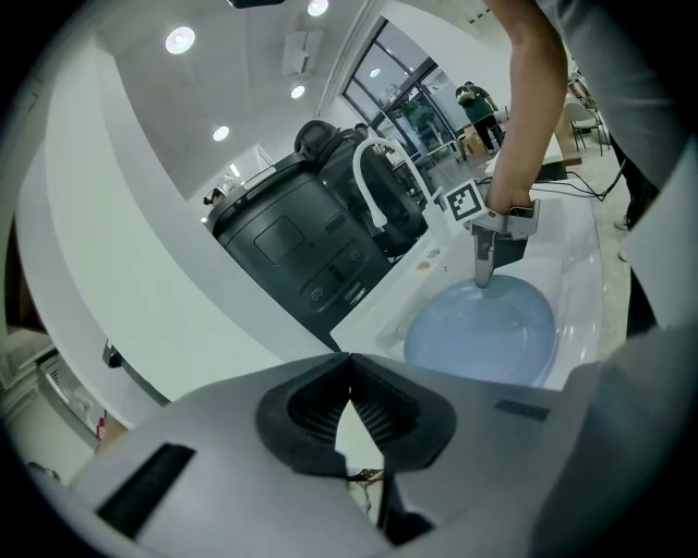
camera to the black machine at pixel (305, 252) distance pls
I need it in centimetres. About 61.1 cm.
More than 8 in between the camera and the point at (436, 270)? yep
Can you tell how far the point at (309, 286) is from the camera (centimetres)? 62.2 cm from the camera.
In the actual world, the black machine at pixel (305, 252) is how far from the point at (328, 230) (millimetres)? Straight line: 132 mm.
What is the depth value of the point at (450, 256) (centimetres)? The camera is 43.0 cm from the point at (450, 256).
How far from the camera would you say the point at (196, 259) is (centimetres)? Looks like 18.1 cm.
